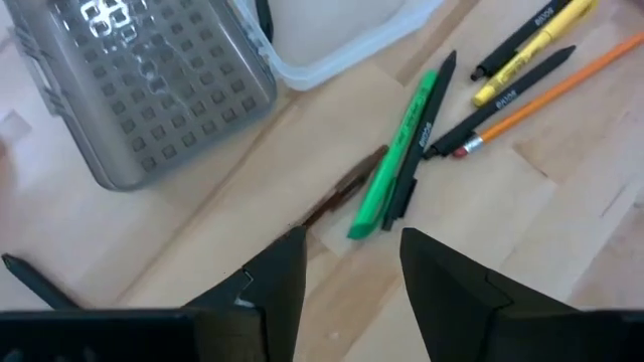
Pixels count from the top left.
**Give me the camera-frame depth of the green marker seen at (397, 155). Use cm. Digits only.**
23.4

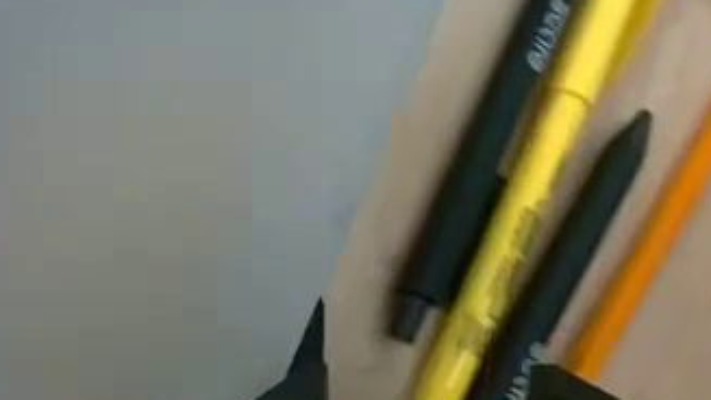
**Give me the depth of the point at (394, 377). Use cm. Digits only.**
14.2

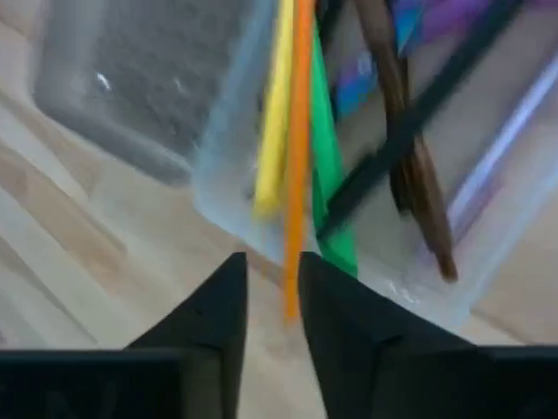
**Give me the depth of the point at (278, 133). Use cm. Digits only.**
17.3

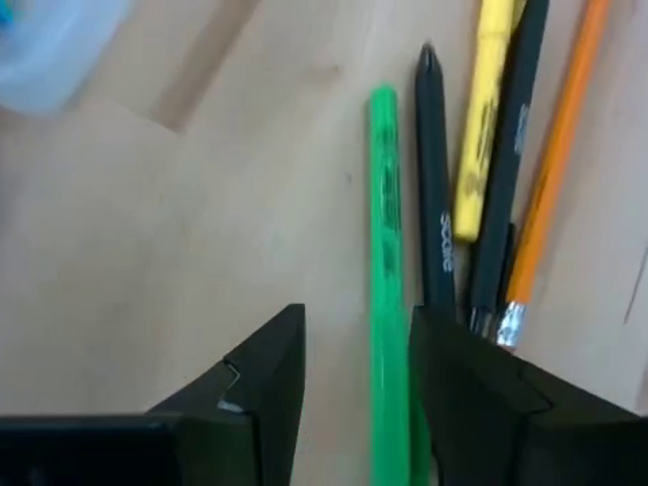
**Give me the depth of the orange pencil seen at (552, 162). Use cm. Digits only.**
16.2

